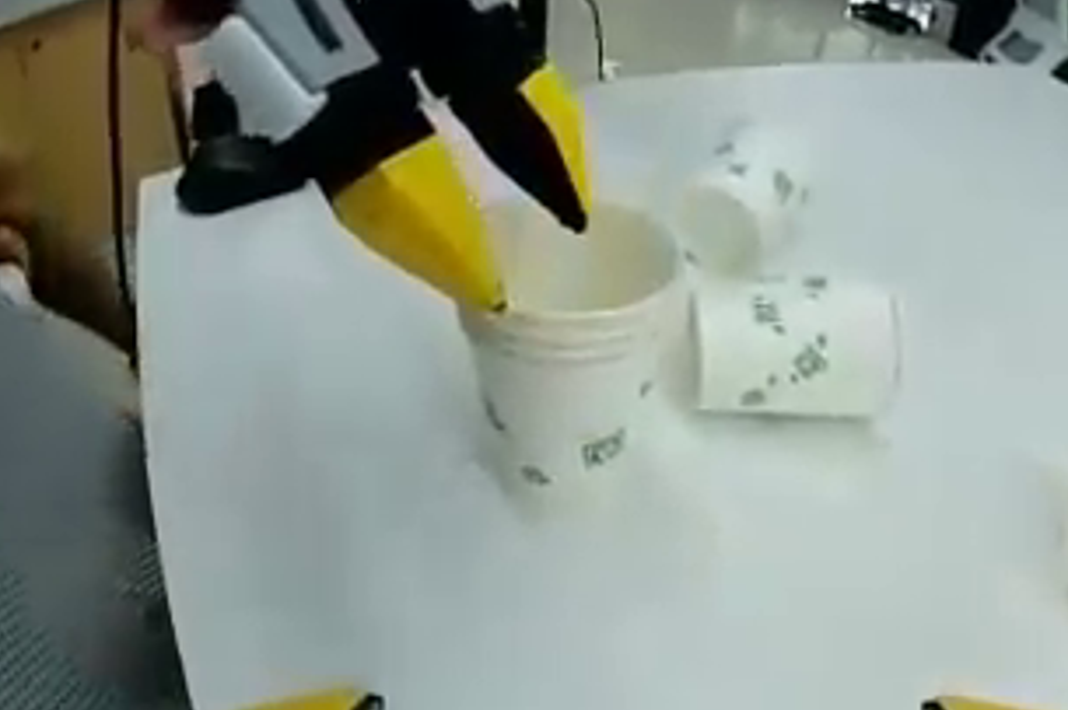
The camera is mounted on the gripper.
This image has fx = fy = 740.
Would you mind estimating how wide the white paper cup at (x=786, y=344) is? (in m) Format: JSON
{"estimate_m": 0.055}

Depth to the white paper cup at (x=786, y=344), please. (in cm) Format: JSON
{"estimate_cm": 29.2}

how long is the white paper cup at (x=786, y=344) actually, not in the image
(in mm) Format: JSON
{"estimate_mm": 84}

